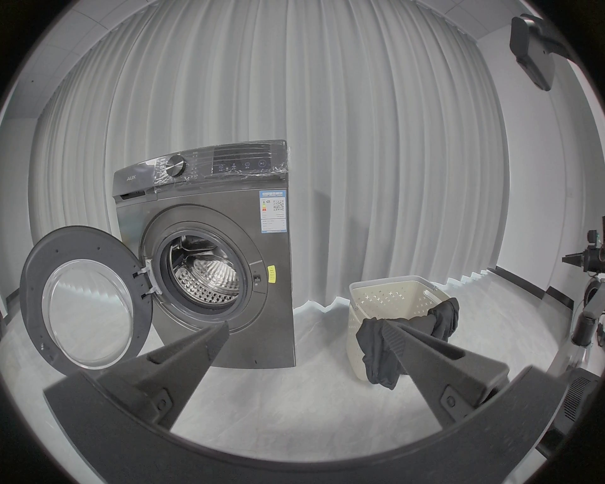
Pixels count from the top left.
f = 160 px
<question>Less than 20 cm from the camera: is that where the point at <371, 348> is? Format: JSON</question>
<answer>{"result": false}</answer>
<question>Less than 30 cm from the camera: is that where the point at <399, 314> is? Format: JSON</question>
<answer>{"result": false}</answer>
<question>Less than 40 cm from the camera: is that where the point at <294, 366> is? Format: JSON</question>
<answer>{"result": false}</answer>
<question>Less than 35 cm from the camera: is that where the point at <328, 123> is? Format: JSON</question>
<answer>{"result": false}</answer>
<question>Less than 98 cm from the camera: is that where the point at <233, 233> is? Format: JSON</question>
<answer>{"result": true}</answer>
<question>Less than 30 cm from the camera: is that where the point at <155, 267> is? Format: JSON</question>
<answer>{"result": false}</answer>
